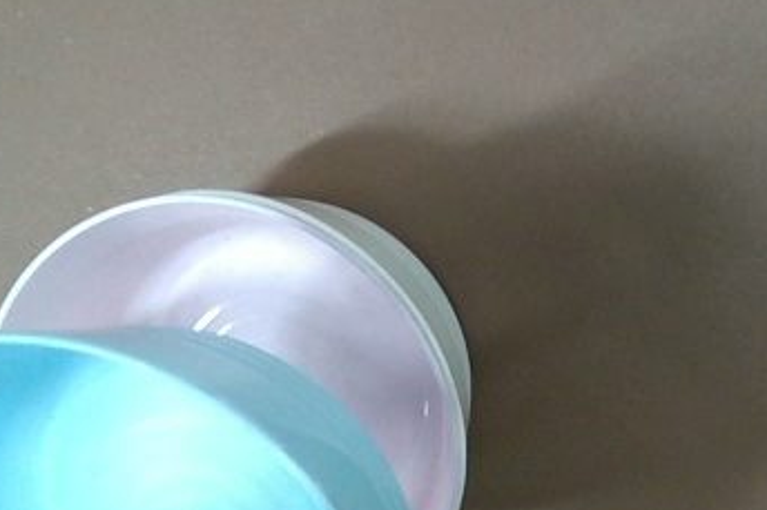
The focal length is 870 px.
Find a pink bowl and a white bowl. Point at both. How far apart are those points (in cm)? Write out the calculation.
Pink bowl: at (232, 306), depth ≈ 25.2 cm
White bowl: at (440, 328), depth ≈ 22.8 cm
Difference across the image ≈ 6.2 cm
Depth difference = 25.2 - 22.8 = 2.4 cm
Total distance = √(difference across the image² + depth difference²) = √(6.2² + 2.4²) = 6.6 cm
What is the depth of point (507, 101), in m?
0.221
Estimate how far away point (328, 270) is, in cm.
24.2
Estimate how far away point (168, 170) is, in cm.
25.3
